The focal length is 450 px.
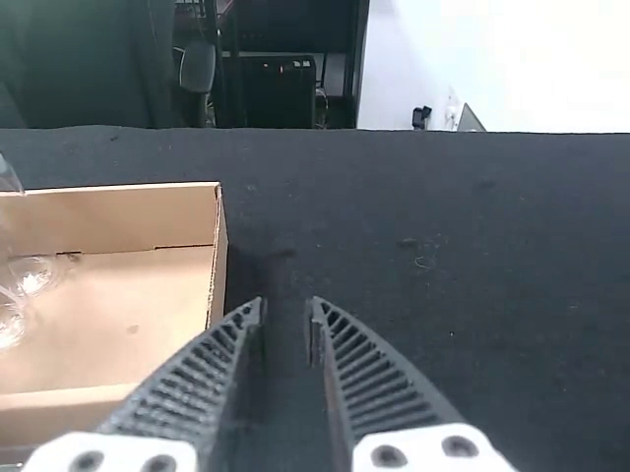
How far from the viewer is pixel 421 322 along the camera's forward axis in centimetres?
26.4

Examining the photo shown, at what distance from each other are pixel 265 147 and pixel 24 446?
0.919 ft

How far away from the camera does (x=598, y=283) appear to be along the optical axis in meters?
0.283

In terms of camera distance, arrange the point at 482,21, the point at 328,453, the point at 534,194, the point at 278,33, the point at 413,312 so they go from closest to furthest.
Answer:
the point at 328,453
the point at 413,312
the point at 534,194
the point at 482,21
the point at 278,33

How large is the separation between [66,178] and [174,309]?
0.618ft

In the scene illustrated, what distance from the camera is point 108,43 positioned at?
0.677 m

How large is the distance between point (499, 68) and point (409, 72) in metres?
0.647

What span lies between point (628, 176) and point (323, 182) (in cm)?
24.4

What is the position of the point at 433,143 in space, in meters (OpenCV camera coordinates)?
(0.110, -0.079, 0.395)

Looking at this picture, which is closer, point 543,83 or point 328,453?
point 328,453

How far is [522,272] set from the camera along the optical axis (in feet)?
0.955

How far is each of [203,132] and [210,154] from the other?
0.139 feet

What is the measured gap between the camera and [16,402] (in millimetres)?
193

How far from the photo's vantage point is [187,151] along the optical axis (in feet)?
1.327

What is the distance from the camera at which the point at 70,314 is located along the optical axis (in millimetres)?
270

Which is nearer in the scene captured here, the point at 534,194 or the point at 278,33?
the point at 534,194

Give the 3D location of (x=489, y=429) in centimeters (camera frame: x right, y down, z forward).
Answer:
(8.8, 9.6, 21.8)

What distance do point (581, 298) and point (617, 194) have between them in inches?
4.75

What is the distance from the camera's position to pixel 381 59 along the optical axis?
69.03 inches

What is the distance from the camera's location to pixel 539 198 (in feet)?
1.125

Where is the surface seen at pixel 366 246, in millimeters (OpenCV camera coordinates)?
(40, 10, 310)

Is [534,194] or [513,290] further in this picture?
[534,194]

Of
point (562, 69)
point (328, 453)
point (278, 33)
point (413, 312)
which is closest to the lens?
point (328, 453)
